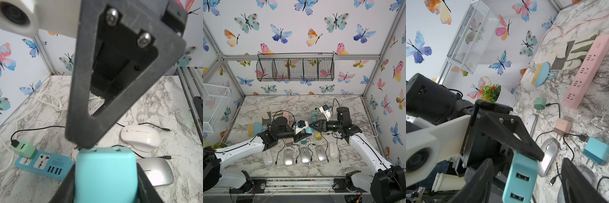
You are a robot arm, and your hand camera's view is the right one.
Input: How far does the arm still need to advance before the fingertips are even with the pink strip at (x=589, y=70)? In cm, please. Leave out the unit.
Output: 27.8
Input: What's the left-right separation from the fingertips to the pink strip at (x=589, y=70)? In cm, please.
Output: right by 19.1
Input: how far is the darker teal charger at (x=596, y=151) away from the gripper tips
In cm, please. Leave out the unit.
Output: 22.7
Input: Looking at the wrist camera feed, what's the up/down separation between the pink strip at (x=589, y=70) and the gripper's pointing line? In cm, please.
Output: up by 1.3
